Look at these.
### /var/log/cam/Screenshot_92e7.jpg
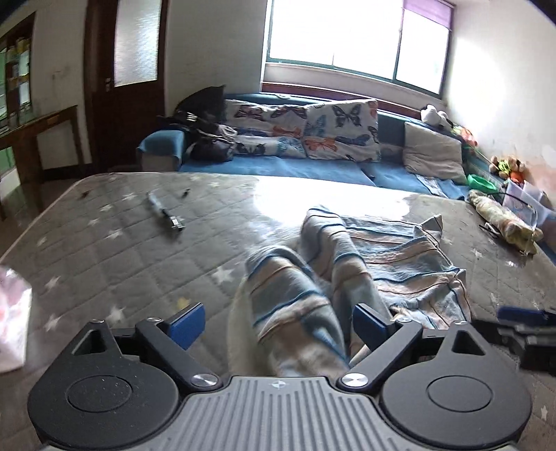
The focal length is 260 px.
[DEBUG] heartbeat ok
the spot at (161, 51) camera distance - 5 feet
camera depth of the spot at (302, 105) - 6 feet
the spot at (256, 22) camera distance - 5 feet
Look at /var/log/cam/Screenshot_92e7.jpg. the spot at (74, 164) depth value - 6 feet
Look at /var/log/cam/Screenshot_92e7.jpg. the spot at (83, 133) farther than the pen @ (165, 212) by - 5 feet
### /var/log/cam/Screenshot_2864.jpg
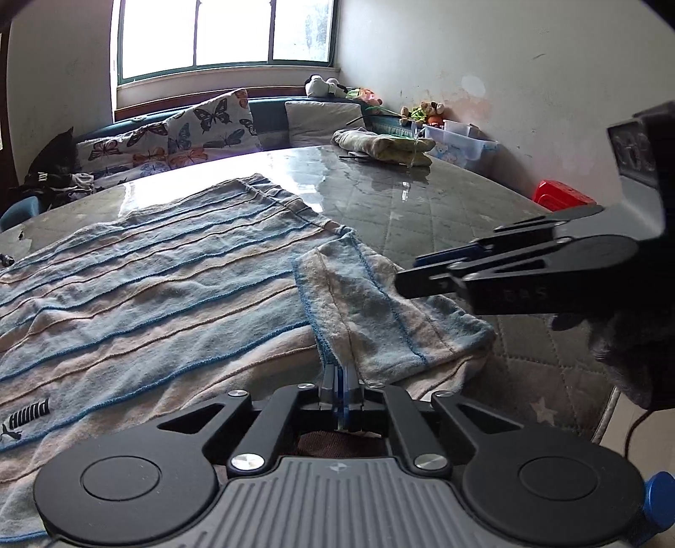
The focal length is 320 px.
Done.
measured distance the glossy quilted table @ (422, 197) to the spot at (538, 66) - 6 feet
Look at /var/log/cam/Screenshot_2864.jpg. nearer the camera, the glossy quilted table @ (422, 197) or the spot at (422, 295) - the spot at (422, 295)
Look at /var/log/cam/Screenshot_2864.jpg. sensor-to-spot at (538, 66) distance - 4 feet
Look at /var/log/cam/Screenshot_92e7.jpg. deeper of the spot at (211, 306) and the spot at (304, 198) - the spot at (304, 198)
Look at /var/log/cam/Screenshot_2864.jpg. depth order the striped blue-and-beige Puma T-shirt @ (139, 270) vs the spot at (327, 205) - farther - the spot at (327, 205)
